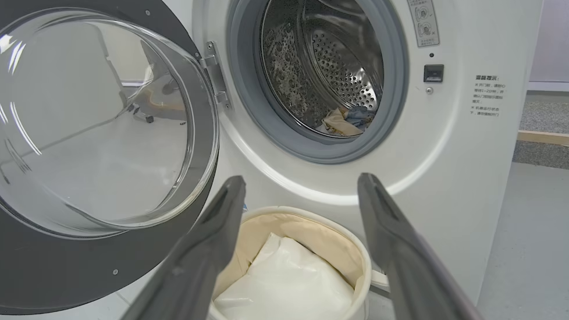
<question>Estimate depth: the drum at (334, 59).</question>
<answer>785 mm</answer>
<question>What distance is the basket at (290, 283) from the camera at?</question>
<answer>577 mm</answer>
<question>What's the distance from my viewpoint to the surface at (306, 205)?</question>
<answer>597 mm</answer>
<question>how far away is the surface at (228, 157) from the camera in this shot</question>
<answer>686 mm</answer>
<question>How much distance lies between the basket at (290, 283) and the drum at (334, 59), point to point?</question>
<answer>579 mm</answer>
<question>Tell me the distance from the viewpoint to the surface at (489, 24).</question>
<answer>270 mm</answer>
